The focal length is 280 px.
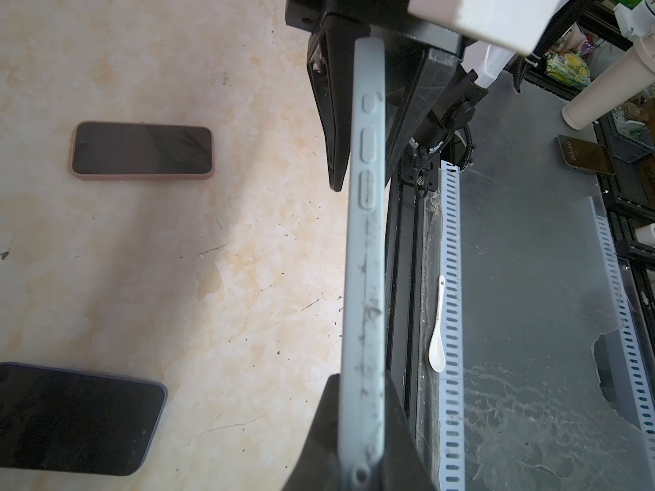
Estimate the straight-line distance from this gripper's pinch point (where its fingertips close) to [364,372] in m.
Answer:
0.037

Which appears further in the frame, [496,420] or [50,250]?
[496,420]

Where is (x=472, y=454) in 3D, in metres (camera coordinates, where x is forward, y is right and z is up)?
(0.340, 0.184, -0.247)

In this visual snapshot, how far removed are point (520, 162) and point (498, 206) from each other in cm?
13.6

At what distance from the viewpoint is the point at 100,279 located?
32.7 cm

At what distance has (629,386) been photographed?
0.419 metres

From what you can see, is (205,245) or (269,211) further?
(269,211)

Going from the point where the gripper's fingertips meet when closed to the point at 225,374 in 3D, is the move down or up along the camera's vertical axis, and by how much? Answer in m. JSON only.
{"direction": "down", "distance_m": 0.085}

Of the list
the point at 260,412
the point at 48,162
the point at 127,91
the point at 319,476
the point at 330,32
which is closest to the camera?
the point at 319,476

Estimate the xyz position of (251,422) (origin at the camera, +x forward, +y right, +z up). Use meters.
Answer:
(0.313, -0.080, -0.177)

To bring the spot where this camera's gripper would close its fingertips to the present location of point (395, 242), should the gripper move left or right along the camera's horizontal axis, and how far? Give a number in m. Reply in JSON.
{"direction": "right", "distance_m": 0.098}

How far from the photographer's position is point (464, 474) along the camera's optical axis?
0.332m

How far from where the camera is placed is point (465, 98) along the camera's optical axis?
35.3cm

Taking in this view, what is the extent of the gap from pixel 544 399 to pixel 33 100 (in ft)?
2.550

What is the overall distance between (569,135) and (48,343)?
0.963 metres

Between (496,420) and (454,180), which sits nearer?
(496,420)

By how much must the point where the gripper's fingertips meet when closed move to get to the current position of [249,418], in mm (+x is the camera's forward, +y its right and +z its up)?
(218, -91, -126)

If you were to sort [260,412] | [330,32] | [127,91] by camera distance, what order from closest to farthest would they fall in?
[330,32] → [260,412] → [127,91]

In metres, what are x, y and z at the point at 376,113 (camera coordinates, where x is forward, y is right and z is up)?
(0.083, 0.015, 0.039)

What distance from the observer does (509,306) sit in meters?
0.416

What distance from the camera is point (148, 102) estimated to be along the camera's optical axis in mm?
401

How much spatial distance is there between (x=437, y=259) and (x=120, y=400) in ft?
1.340

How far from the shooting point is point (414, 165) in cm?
44.9

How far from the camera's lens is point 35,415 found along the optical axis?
280mm

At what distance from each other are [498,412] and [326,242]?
322mm

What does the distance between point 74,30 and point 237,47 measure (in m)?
0.213

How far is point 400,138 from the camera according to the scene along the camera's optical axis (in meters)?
0.151
